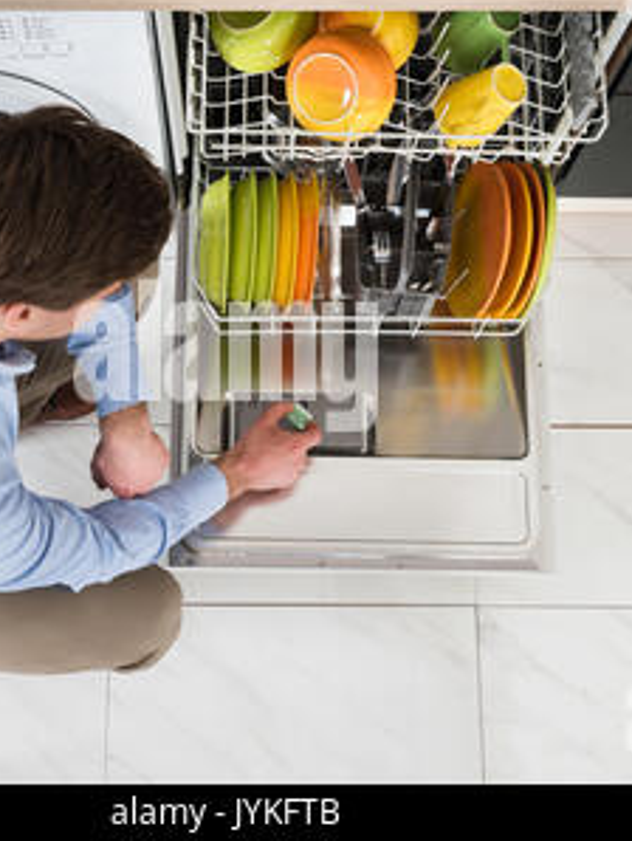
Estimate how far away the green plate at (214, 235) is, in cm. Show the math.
Opposite edges: (222, 175), (219, 311)
Physical size: about 17.4 cm
Apparent size = sqrt((222 - 219)^2 + (311 - 175)^2) = 136 px
Focal length: about 1020 px
Depth = focal length * physical size / apparent size = 1020 * 17.4 / 136 = 130.5 cm
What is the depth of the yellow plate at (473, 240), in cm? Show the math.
Opposite edges: (490, 162), (471, 319)
Physical size: about 21.1 cm
Apparent size = sqrt((490 - 471)^2 + (319 - 162)^2) = 158 px
Depth = focal length * physical size / apparent size = 1020 * 21.1 / 158 = 136.2 cm
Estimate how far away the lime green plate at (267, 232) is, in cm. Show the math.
Opposite edges: (269, 175), (262, 304)
Physical size: about 16.3 cm
Apparent size = sqrt((269 - 262)^2 + (304 - 175)^2) = 129 px
Depth = focal length * physical size / apparent size = 1020 * 16.3 / 129 = 128.9 cm
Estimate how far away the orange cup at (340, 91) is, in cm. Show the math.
Opposite edges: (284, 84), (397, 84)
Physical size: about 11.8 cm
Apparent size = 397 - 284 = 113 px
Depth = focal length * physical size / apparent size = 1020 * 11.8 / 113 = 106.5 cm
